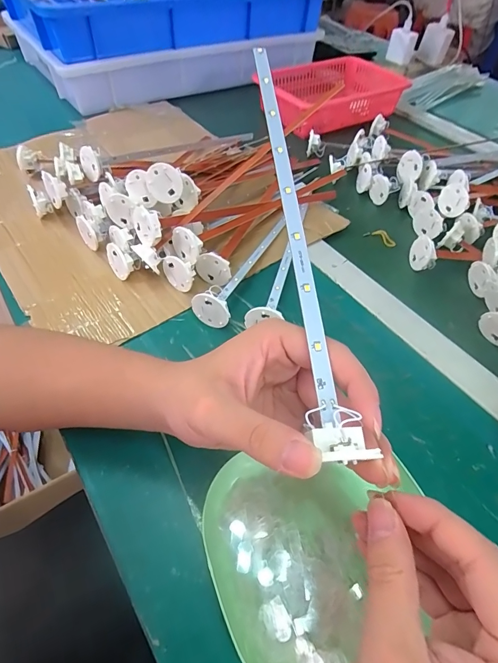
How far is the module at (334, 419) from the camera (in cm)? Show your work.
Endpoints: (253, 49), (371, 459)
Actual size ≈ 24.4 cm
Size in pixels = sqrt((371 - 253)^2 + (459 - 49)^2) = 427 px
Focal length ≈ 380 px
Depth = focal length * actual size / size in pixels = 380 * 24.4 / 427 = 21.7 cm
